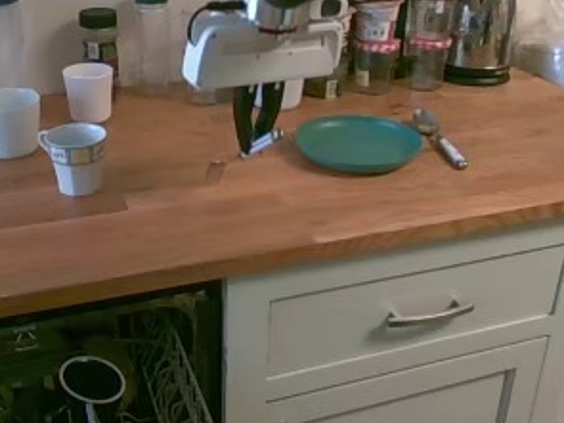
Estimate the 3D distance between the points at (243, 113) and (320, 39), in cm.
12.7
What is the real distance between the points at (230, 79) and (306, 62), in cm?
10.3
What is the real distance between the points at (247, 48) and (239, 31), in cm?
2.7
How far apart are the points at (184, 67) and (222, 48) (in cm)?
5.1
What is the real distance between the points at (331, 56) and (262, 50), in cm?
9.8
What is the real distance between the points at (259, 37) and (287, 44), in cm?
4.6
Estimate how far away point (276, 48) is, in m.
0.89
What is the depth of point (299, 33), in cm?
88.6
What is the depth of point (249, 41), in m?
0.86
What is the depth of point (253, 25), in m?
0.86
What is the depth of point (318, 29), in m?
0.88
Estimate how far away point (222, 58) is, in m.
0.86
